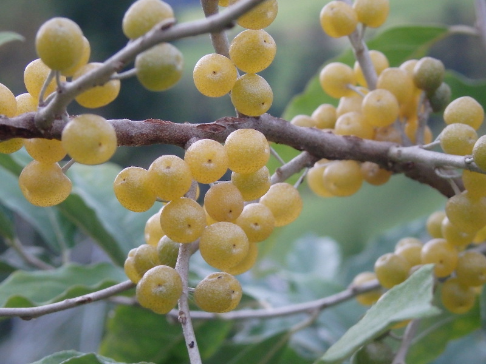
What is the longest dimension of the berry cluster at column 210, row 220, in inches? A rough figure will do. Approx. 1 in
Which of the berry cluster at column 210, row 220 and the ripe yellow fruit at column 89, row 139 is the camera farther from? The berry cluster
